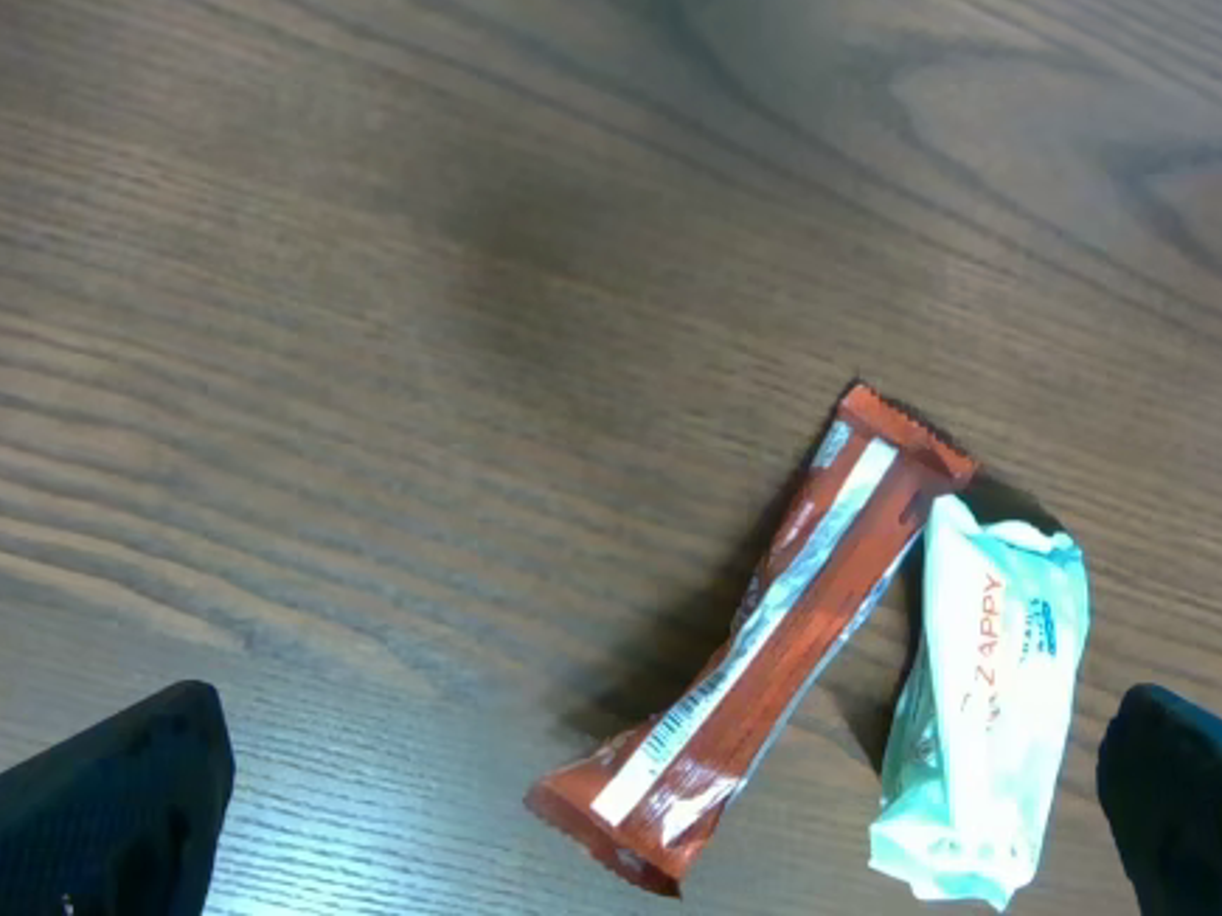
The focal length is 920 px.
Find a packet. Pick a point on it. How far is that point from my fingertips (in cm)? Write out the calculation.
Where the fingertips would meet: at (654, 734), depth: about 9.5 cm
Packet: at (979, 734), depth: about 26.5 cm
Ahead = object depth - fingertip depth = 26.5 - 9.5 = 17.0 cm
Right of the fingertips: about 9.3 cm
Down from the fingertips: about 6.1 cm
Total distance = sqrt(ahead^2 + right^2 + down^2) = sqrt(17.0^2 + 9.3^2 + 6.1^2) = 20.3 cm
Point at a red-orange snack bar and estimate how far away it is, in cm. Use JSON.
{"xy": [636, 802], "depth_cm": 25.6}
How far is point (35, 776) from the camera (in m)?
0.071
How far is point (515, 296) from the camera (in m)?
0.305
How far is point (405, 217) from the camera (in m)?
0.302
